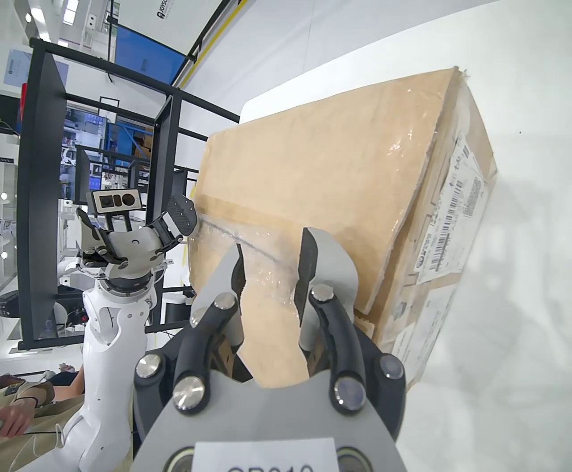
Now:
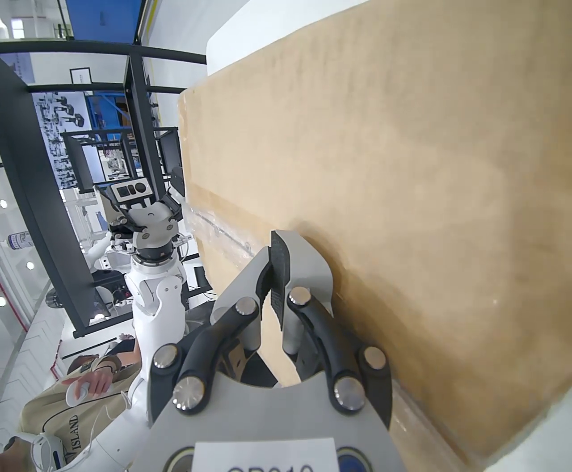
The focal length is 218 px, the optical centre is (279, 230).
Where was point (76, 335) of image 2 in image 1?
[20, 346]
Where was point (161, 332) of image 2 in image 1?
[126, 359]
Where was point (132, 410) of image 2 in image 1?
[64, 449]
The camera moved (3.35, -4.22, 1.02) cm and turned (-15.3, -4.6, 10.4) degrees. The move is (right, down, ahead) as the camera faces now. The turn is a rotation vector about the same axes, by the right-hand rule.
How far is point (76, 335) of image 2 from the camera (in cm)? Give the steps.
Same point in image 1: (20, 346)
Lens distortion: too large to triangulate
Depth by eye ≈ 59.4 cm
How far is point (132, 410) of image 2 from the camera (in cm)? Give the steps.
Same point in image 1: (64, 449)
Lens distortion: too large to triangulate
Depth by eye ≈ 42.4 cm
